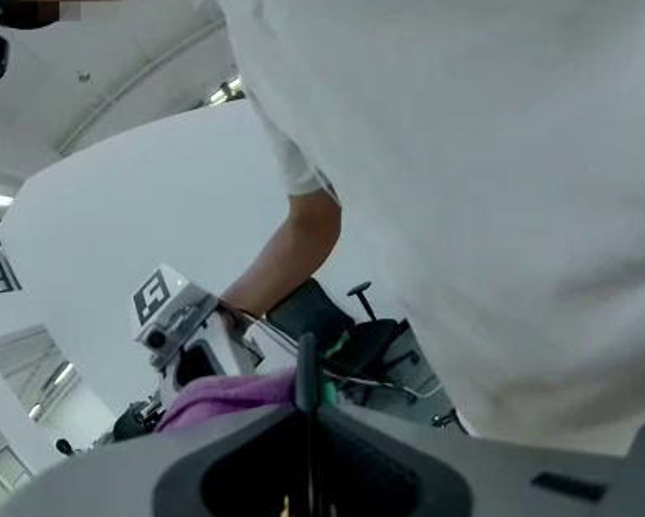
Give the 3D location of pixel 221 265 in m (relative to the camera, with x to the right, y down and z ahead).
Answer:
(-0.821, 0.046, 1.933)

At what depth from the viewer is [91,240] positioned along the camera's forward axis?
1716mm

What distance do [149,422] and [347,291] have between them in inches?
64.16

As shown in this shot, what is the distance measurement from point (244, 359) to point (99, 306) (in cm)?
246.5

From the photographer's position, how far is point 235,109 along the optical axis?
6.523 ft

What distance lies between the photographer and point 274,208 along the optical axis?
6.646 ft

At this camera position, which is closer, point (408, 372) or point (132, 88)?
point (408, 372)

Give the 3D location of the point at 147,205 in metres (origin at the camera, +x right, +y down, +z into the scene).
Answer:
(-1.474, -0.477, 1.824)

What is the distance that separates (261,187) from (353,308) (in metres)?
1.249

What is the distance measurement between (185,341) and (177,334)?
0.011 metres

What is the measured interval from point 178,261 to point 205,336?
6.456 feet

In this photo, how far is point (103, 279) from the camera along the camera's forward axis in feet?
5.679

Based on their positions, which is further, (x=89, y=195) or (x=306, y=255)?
(x=89, y=195)

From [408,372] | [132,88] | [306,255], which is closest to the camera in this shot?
[306,255]

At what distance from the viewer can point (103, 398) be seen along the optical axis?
1670 millimetres

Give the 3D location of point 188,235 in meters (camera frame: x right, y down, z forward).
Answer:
(-1.097, -0.205, 1.889)

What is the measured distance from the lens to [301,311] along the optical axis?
1.833 metres

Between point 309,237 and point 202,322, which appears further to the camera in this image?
point 309,237

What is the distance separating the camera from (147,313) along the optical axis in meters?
0.228

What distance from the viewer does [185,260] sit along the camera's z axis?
187.8 centimetres

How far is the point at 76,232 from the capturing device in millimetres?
1685

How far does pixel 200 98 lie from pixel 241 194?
487.0 centimetres

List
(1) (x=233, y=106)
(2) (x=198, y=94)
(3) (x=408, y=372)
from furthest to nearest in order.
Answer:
(2) (x=198, y=94) > (1) (x=233, y=106) > (3) (x=408, y=372)
